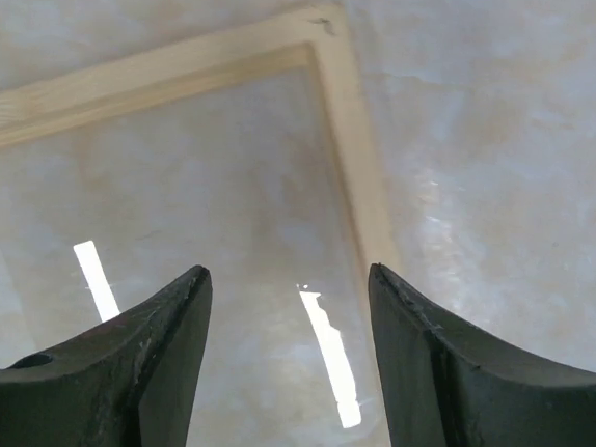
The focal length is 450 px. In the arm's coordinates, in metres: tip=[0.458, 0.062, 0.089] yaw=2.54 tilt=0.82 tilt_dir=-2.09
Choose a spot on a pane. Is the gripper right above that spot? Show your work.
Pane: pixel (192, 183)
Where the gripper would land: (303, 246)
Gap right in the image: about -0.053 m
Gap up in the image: about 0.031 m
Image right, in the arm's axes = (cos(yaw), sin(yaw)) = (cos(2.54), sin(2.54)) = (-0.824, 0.566)
Image up, in the arm's axes = (-sin(yaw), cos(yaw)) = (-0.566, -0.824)
Move = gap right * image right + gap up * image up = -0.053 * (-0.824, 0.566) + 0.031 * (-0.566, -0.824) = (0.026, -0.056) m
New position = tip + move = (0.458, 0.062) + (0.026, -0.056) = (0.484, 0.006) m
Length of the move = sqrt(0.026^2 + (-0.056)^2) = 0.062 m
Lined up (within 0.02 m)? 0.062 >= 0.02, so no
